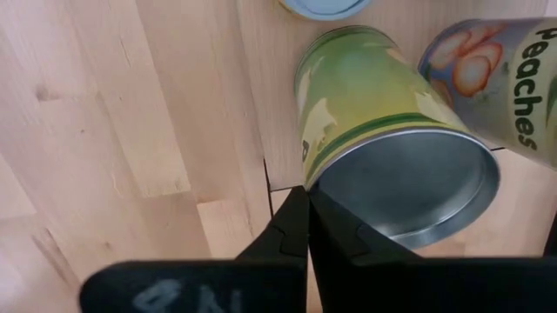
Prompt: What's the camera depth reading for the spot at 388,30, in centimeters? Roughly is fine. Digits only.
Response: 18

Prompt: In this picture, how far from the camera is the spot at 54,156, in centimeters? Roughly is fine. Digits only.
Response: 23

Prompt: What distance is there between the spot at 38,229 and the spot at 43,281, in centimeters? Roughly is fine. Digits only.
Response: 6

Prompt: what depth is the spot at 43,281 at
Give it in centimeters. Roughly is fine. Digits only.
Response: 28

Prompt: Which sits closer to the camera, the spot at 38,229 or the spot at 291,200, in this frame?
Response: spot at 291,200

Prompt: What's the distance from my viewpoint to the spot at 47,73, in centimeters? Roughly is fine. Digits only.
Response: 21

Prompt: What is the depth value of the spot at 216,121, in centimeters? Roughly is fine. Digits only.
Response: 24

